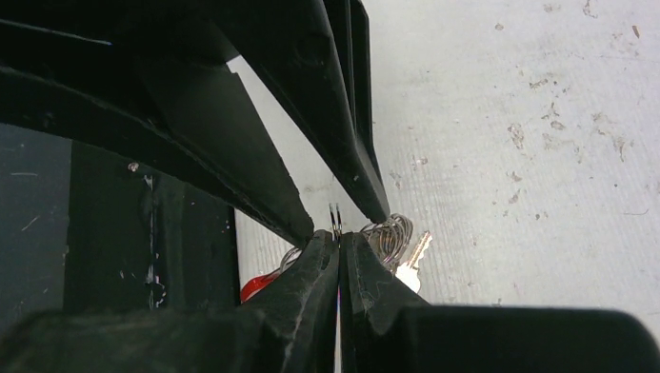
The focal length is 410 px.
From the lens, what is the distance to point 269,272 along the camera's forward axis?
0.305 m

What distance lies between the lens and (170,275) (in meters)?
0.314

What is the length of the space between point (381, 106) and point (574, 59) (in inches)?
6.38

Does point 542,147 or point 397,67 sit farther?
point 397,67

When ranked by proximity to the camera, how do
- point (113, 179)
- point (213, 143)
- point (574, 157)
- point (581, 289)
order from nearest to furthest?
1. point (213, 143)
2. point (581, 289)
3. point (574, 157)
4. point (113, 179)

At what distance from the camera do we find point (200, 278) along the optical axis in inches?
12.23

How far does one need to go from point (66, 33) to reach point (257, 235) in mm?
235

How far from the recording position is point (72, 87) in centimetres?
8.8

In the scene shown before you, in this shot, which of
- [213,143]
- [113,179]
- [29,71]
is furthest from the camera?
[113,179]

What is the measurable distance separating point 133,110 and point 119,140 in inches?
0.47

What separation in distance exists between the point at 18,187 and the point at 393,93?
1.063 ft

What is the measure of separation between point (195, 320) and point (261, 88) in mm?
337

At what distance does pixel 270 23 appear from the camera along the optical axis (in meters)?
0.086

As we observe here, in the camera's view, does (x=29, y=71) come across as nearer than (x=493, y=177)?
Yes

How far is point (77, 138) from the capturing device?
0.104 meters

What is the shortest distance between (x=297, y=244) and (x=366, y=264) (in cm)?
5.1

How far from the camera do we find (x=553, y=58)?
32.9 centimetres

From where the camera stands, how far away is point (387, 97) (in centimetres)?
33.7

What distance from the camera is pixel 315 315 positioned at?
79mm

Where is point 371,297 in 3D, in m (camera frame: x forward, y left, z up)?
(0.085, -0.009, -0.023)

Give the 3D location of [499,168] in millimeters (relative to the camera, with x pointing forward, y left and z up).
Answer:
(307, -128, 13)

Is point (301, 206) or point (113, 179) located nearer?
point (301, 206)

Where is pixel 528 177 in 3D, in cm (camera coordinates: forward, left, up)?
(30.2, -14.8, 0.7)
